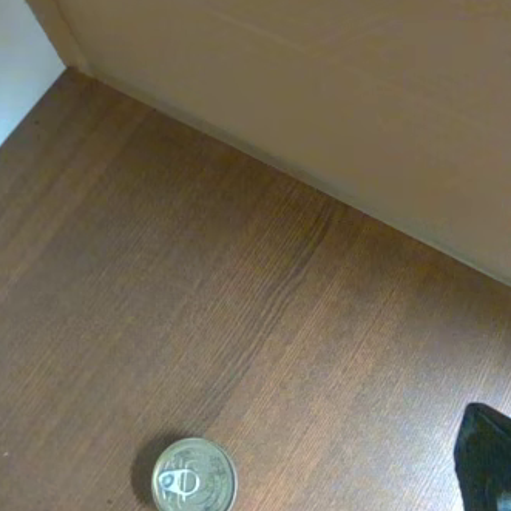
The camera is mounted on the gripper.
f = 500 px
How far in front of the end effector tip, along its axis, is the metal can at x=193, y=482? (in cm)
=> 24.5 cm.
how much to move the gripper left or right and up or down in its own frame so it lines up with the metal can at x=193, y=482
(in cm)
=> Left by 0.8 cm / down by 30.4 cm.
